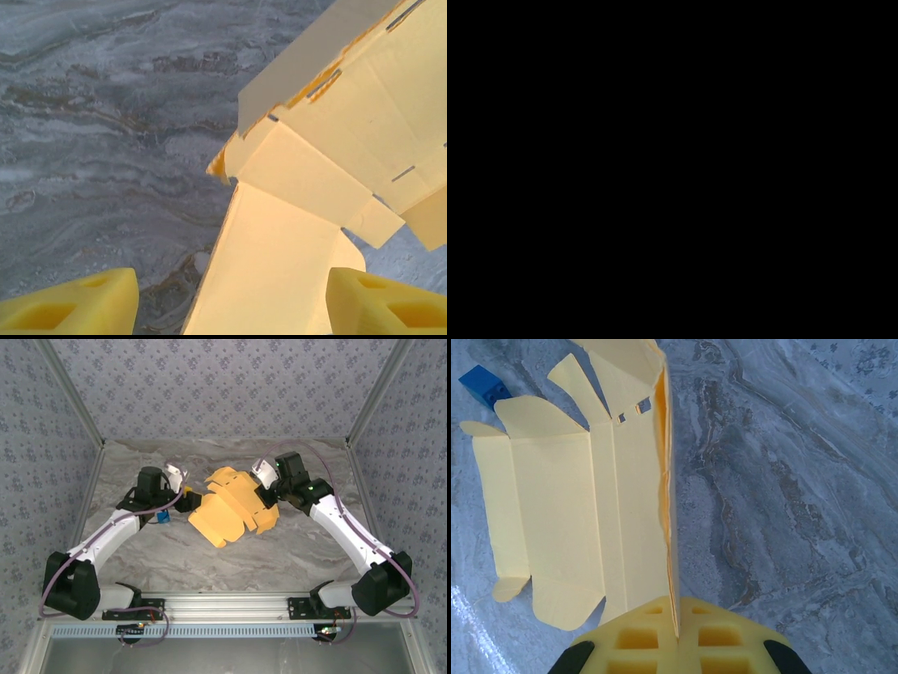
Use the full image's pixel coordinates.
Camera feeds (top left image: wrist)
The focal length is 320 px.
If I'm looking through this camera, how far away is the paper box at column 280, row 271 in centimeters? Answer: About 21.6 cm
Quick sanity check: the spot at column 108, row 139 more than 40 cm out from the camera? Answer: No
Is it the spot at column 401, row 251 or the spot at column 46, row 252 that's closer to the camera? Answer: The spot at column 46, row 252
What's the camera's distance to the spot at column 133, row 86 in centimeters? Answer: About 35.4 cm
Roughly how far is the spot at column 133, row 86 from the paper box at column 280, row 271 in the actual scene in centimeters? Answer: About 25.3 cm
